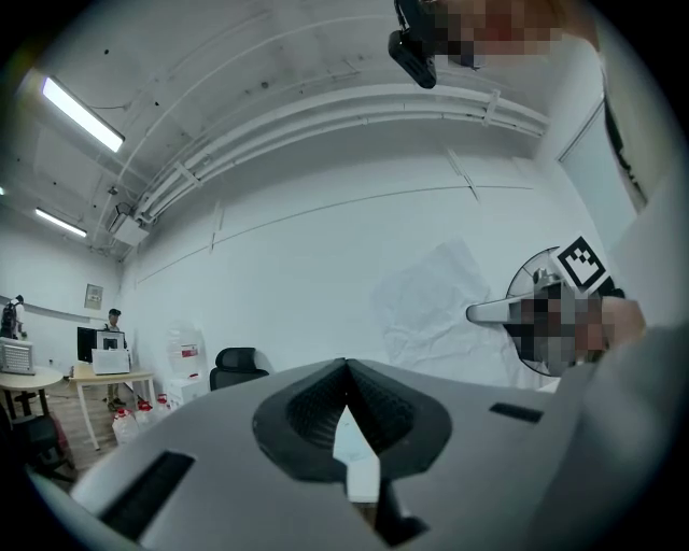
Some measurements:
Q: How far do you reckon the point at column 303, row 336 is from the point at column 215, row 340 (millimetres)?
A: My estimate is 870 mm.
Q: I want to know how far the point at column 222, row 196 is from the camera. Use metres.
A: About 1.588 m from the camera.
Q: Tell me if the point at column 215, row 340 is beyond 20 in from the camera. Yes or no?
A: Yes
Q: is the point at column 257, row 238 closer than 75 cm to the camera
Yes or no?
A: No
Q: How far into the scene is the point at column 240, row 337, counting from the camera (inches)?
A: About 43.5 in.
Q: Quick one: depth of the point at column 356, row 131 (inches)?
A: Approximately 55.6 in.
